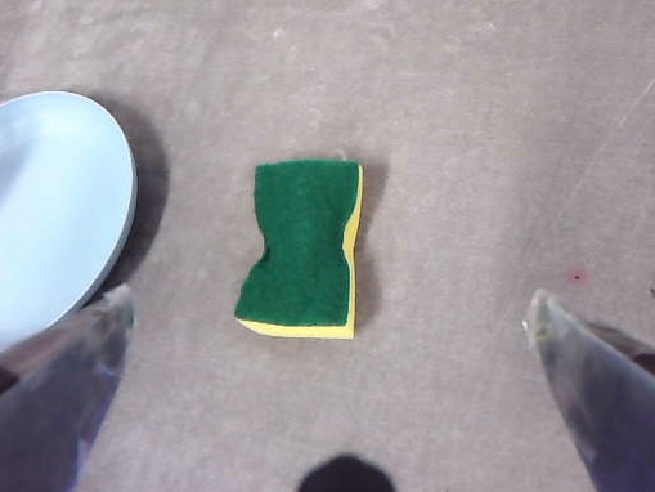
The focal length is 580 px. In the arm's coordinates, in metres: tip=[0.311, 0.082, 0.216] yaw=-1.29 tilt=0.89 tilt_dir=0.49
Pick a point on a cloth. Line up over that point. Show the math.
Cloth: pixel (299, 247)
Going straight down, the gripper lands at: (427, 421)
Error right in the picture ≈ -0.064 m
Error up in the picture ≈ 0.090 m
Picture right, in the arm's axes = (cos(yaw), sin(yaw)) = (cos(-1.29), sin(-1.29)) = (0.277, -0.961)
Picture up, in the arm's axes = (-sin(yaw), cos(yaw)) = (0.961, 0.277)
Move = error right · picture right + error up · picture up = -0.064 · (0.277, -0.961) + 0.090 · (0.961, 0.277) = (0.069, 0.086) m
Target = tip + move = (0.311, 0.082) + (0.069, 0.086) = (0.380, 0.168) m
Distance to move = √(0.069² + 0.086²) = 0.110 m
Lined up before the move (within 0.02 m)? 0.110 ≥ 0.02, so no
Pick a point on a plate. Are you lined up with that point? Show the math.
Plate: pixel (19, 220)
Going straight down, the gripper lands at: (427, 421)
Error right in the picture ≈ -0.294 m
Error up in the picture ≈ 0.146 m
Picture right, in the arm's axes = (cos(yaw), sin(yaw)) = (cos(-1.29), sin(-1.29)) = (0.277, -0.961)
Picture up, in the arm's axes = (-sin(yaw), cos(yaw)) = (0.961, 0.277)
Move = error right · picture right + error up · picture up = -0.294 · (0.277, -0.961) + 0.146 · (0.961, 0.277) = (0.059, 0.323) m
Target = tip + move = (0.311, 0.082) + (0.059, 0.323) = (0.370, 0.405) m
Distance to move = √(0.059² + 0.323²) = 0.328 m
Lined up (within 0.02 m)? 0.328 ≥ 0.02, so no
